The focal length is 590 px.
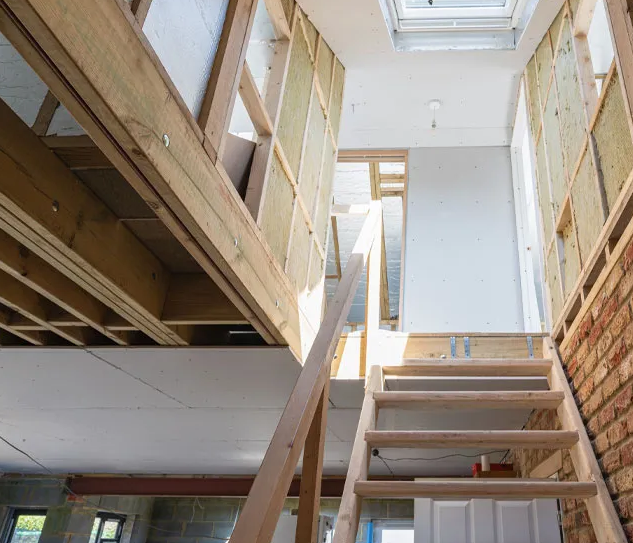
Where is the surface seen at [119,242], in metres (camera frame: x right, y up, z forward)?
(-0.82, 0.12, 2.46)

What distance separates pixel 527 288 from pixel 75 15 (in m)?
4.61

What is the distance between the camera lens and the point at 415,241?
5.54 m

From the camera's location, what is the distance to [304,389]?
1710 mm

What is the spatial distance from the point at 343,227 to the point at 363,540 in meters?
4.18

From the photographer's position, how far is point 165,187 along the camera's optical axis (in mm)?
1770

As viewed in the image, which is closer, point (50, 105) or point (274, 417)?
point (50, 105)

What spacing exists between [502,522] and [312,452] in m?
1.96

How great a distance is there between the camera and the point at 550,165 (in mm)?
3726

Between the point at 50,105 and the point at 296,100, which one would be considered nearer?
the point at 50,105

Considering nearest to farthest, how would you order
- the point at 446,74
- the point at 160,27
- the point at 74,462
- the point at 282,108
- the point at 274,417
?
the point at 160,27, the point at 282,108, the point at 274,417, the point at 446,74, the point at 74,462

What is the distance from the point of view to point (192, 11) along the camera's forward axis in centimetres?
208

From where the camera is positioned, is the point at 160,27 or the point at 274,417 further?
the point at 274,417

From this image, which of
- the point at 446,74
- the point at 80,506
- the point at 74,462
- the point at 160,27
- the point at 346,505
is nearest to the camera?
the point at 160,27

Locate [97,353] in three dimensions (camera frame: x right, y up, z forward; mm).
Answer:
(-1159, -434, 3147)

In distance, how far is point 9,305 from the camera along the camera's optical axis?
2605 millimetres

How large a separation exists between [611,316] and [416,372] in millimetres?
1228

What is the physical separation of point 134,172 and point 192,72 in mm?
563

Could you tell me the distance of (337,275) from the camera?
323 inches

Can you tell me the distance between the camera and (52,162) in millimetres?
2134

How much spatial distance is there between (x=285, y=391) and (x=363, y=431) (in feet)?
3.61

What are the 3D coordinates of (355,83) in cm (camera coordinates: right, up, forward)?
(34, 166, 519)

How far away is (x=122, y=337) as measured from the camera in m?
3.03
